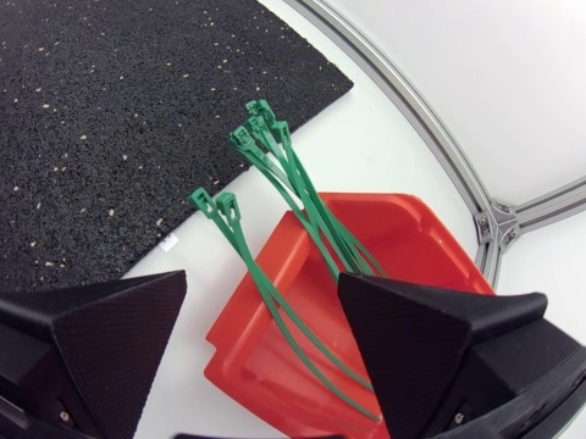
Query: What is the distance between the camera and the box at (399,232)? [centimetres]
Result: 17.5 centimetres.
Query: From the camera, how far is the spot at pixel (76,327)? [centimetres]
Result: 4.1 centimetres.
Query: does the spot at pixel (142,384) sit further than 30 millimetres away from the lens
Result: Yes.
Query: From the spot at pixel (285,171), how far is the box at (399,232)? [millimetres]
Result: 86 millimetres.
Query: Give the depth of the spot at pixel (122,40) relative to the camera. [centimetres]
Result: 20.6 centimetres.
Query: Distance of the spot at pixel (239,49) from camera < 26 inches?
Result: Yes.
